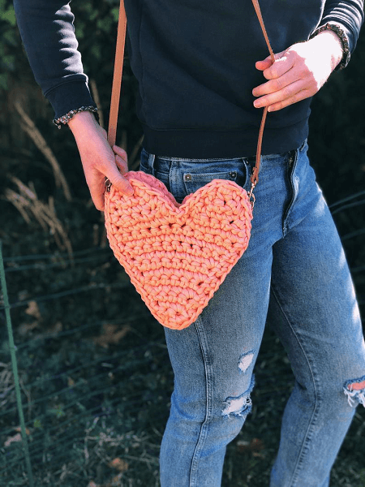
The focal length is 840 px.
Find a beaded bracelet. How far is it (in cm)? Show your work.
Pixel: (341, 39)
Edge pixels: (325, 23), (348, 62)
Size in the image = √((348 − 325)² + (62 − 23)²) = 45 px
Real size ≈ 7.7 cm
Depth = focal length × real size / size in the image = 840 × 7.7 / 45 = 143.7 cm
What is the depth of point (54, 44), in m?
1.319
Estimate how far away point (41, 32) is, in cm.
131.6
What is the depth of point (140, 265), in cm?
138.1
